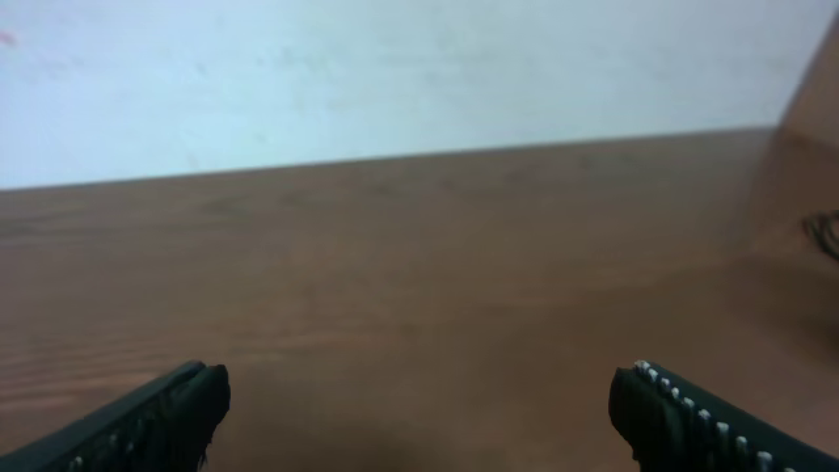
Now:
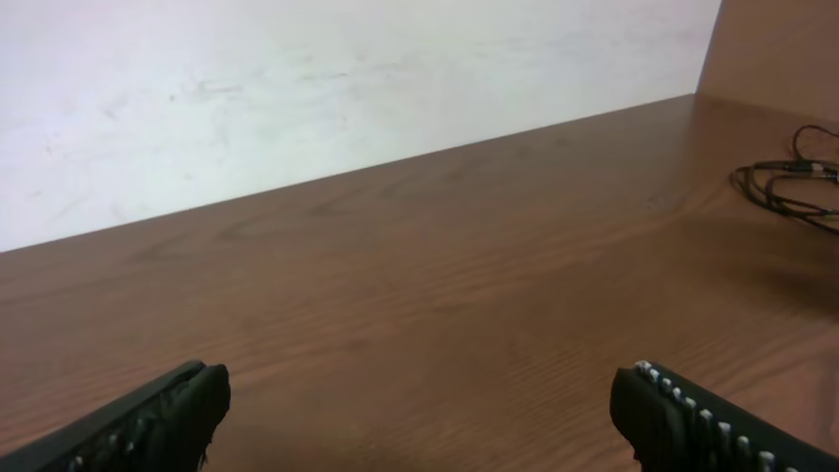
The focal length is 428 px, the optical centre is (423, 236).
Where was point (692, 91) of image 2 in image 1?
[773, 123]
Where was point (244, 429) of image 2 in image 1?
[296, 387]
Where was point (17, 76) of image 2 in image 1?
[130, 25]
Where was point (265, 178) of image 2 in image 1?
[332, 151]
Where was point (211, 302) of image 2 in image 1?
[273, 262]
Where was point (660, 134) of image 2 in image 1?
[732, 165]
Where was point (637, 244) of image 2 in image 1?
[694, 277]
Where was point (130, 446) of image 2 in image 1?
on the gripper
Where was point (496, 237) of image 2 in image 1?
[550, 246]
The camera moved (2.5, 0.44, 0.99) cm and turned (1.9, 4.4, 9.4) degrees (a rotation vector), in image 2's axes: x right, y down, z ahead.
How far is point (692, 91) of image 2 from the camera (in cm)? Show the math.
Same point in image 1: (773, 123)
Lens distortion: small
Without the rotation = (773, 123) rotated by (-1.9, -4.4, -9.4) degrees = (698, 94)
Shift in x = 698 - 692 = 6 px, too small to triangulate
Estimated depth ≈ 95.9 cm
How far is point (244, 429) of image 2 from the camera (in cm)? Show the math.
Same point in image 1: (296, 387)
Lens distortion: small
Without the rotation = (296, 387) rotated by (-1.9, -4.4, -9.4) degrees = (286, 429)
Shift in x = 286 - 244 = 42 px
Pixels from centre = 286 - 423 = -137 px
Depth = (focal length · move right - pixels from centre · move ahead) / shift = (428 · 2.5 - (-137) · 0.99) / 42 = (1070 - (-135.63)) / 42 = 1205.63 / 42 = 28.7 cm
